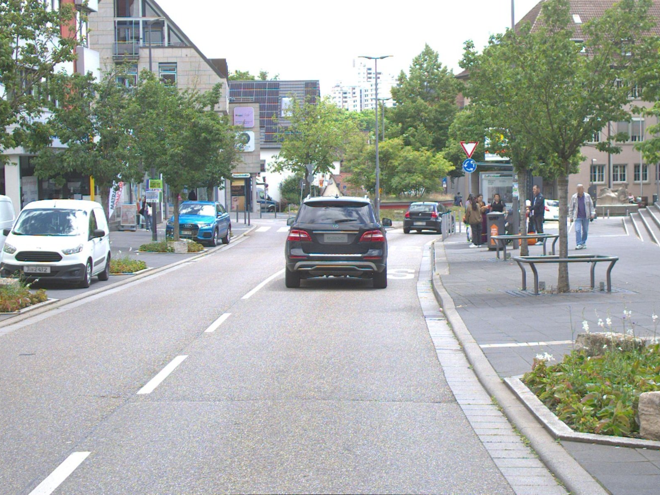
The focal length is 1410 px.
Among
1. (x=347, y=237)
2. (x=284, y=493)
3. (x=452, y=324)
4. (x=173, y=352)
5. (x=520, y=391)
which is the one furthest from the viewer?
(x=347, y=237)

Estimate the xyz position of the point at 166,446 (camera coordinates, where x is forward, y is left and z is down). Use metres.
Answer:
(9.32, 1.07, 1.30)

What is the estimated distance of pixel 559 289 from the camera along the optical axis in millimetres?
23317

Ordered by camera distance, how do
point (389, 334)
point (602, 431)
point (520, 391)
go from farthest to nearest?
point (389, 334), point (520, 391), point (602, 431)

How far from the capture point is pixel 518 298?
21.8 metres

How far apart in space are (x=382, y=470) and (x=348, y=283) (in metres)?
19.2

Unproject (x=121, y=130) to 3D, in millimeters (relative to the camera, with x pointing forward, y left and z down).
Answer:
(33364, 4927, -2732)

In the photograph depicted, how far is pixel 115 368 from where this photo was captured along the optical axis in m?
14.0

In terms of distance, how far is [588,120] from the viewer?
2207 cm

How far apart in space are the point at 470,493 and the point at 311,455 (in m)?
1.42

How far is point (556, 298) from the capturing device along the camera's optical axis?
846 inches

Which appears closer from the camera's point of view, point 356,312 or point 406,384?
point 406,384

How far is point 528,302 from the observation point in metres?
21.0

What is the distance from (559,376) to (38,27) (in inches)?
531

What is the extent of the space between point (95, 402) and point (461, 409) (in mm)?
2982

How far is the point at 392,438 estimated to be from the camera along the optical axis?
9764mm

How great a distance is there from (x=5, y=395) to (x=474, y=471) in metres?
5.13

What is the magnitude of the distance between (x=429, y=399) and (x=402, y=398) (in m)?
0.22

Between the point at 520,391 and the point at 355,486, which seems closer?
the point at 355,486

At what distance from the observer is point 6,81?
21776 mm

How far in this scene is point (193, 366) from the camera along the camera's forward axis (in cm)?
1392

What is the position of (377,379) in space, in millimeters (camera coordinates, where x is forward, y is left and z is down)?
(12998, -436, 1208)

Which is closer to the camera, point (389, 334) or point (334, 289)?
point (389, 334)
